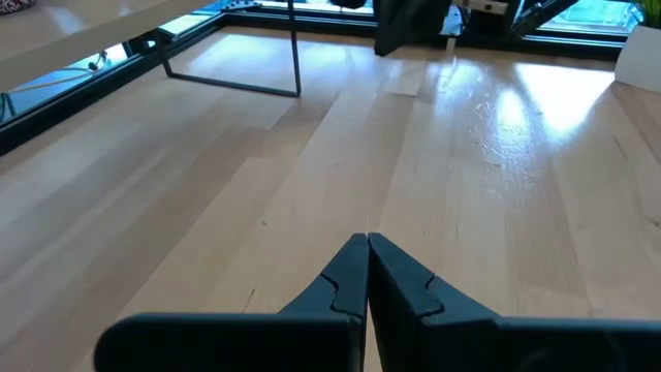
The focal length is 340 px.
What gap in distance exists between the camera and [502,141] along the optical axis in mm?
347

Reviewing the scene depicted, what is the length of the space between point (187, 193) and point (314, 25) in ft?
1.463

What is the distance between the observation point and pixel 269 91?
0.437 meters

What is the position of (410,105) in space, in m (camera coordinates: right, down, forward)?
(0.093, -0.101, 0.404)

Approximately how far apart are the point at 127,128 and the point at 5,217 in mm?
143

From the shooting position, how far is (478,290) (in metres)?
0.221

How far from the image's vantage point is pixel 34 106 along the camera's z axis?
1.251 feet

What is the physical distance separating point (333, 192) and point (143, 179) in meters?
0.179

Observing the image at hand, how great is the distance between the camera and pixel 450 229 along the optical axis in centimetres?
26.0

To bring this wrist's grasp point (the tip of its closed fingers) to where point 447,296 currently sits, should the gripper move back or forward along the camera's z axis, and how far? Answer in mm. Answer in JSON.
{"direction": "back", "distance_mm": 45}

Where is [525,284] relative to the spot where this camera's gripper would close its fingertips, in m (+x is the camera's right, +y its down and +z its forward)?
(0.119, 0.045, 0.114)

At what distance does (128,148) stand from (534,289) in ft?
1.272

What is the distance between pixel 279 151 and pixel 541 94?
0.341 meters

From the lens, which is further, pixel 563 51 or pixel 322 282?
pixel 563 51

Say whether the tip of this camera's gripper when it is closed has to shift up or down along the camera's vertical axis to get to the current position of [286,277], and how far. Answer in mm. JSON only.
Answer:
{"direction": "down", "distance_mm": 42}

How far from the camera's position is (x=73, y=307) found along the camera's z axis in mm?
215

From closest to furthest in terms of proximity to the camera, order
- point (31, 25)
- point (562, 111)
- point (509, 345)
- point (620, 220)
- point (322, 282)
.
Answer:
1. point (509, 345)
2. point (322, 282)
3. point (31, 25)
4. point (620, 220)
5. point (562, 111)

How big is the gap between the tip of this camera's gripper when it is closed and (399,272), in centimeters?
3.4

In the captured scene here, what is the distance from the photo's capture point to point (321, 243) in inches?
9.93

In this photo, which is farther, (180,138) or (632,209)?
(180,138)

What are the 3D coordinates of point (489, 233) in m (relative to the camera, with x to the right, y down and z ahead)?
(0.120, 0.034, 0.257)

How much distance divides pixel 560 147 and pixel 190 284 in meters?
0.364

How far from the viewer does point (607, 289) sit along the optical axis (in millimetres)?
219

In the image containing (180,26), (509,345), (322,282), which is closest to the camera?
(509,345)

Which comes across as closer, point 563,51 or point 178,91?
point 178,91

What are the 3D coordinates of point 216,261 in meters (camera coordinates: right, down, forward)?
(-0.085, 0.052, 0.241)

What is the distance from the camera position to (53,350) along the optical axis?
7.69 inches
